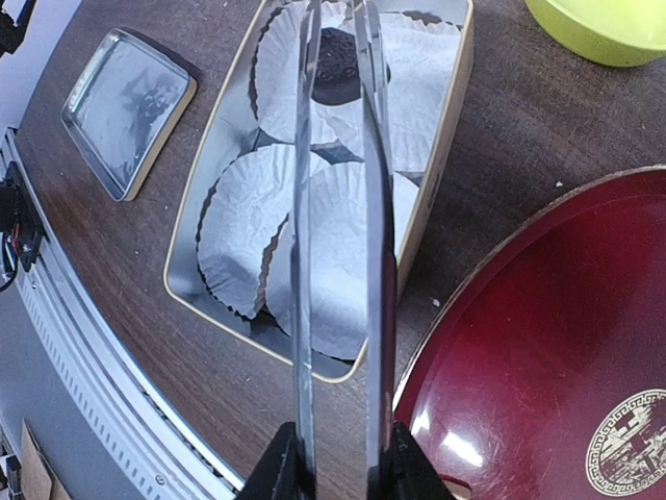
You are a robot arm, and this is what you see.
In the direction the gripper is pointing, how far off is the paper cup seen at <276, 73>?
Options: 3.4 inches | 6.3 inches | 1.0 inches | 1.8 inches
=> 6.3 inches
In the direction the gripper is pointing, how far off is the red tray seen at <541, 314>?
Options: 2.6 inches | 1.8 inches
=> 2.6 inches
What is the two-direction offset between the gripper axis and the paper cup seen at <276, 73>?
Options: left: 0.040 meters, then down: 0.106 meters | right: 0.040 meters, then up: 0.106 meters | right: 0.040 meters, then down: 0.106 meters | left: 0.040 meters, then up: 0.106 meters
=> left: 0.040 meters, then up: 0.106 meters
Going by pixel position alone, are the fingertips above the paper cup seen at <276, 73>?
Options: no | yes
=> no
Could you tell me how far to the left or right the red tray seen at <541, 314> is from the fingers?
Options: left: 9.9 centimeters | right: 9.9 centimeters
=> right: 9.9 centimeters
